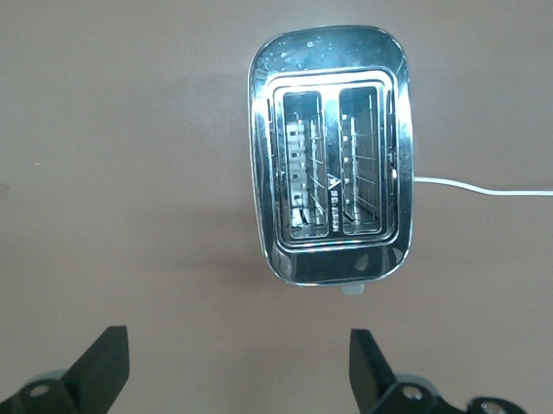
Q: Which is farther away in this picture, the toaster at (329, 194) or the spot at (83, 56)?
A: The spot at (83, 56) is further away.
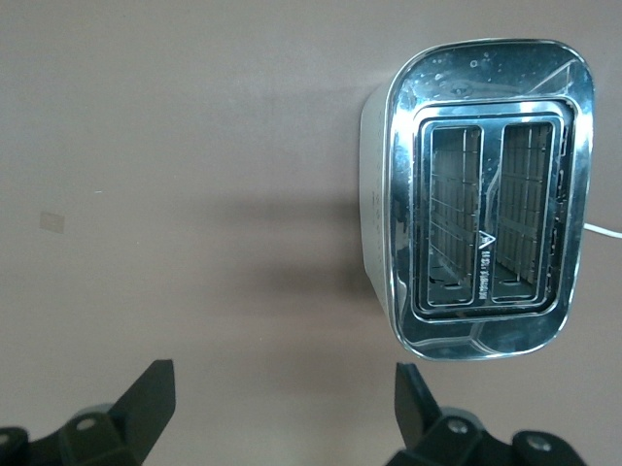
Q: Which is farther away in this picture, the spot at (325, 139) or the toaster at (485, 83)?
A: The spot at (325, 139) is further away.
